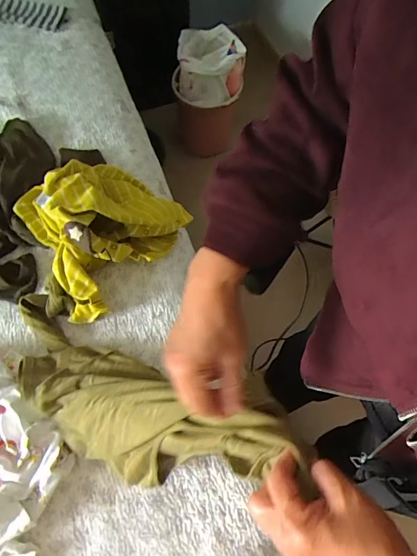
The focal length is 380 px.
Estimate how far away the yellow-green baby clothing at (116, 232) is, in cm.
67.2
